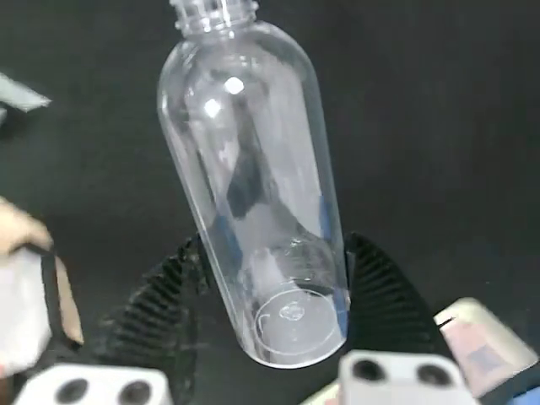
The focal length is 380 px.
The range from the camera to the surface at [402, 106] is 168mm.
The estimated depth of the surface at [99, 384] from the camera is 75mm.
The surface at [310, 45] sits 156mm from the camera.
